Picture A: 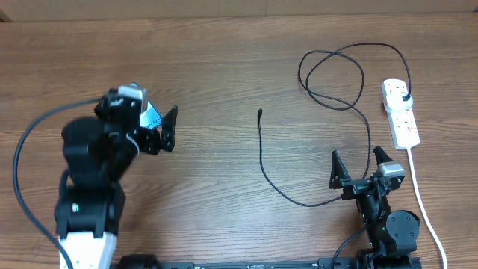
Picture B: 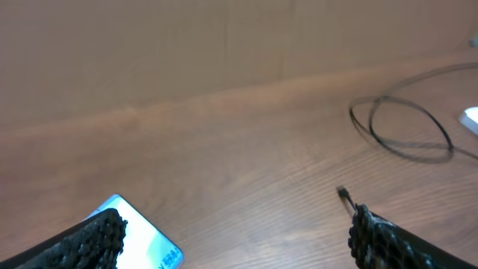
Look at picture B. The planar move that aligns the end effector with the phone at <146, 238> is 13.8 cm left and 22.3 cm down.
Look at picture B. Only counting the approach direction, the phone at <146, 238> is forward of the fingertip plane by 18.2 cm.
